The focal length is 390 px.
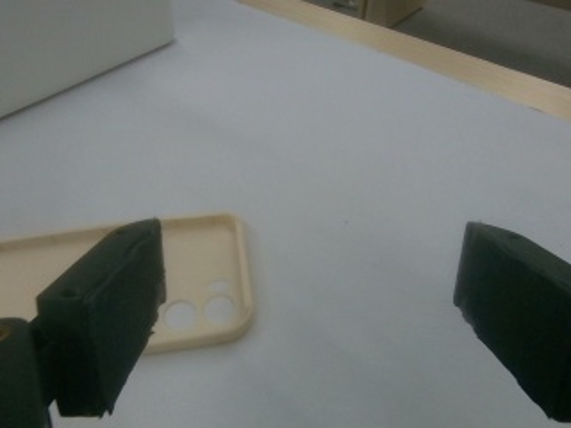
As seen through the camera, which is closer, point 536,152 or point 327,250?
point 327,250

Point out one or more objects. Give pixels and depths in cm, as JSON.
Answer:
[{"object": "white bin", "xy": [11, 54], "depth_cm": 29.3}, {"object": "beige phone case", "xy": [191, 275], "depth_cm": 22.0}]

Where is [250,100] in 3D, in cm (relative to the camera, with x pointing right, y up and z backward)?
(-3.0, 9.8, -33.4)

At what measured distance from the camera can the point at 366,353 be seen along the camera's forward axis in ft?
0.629

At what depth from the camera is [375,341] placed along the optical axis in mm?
196

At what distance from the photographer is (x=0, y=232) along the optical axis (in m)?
0.240

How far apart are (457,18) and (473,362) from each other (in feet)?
7.483

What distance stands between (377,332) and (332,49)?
0.297m

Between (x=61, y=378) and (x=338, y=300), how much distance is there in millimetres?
161

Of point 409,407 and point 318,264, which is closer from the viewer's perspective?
point 409,407

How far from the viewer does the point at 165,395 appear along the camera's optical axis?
178 mm

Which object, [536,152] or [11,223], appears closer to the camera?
[11,223]

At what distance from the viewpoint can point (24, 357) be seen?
0.183ft

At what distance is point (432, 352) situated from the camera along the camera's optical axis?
192 mm

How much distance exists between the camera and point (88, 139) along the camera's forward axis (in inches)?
11.79

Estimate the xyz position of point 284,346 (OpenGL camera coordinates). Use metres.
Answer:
(-0.001, -0.066, -0.194)

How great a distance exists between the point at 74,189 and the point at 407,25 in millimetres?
2110

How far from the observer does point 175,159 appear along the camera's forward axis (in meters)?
0.285
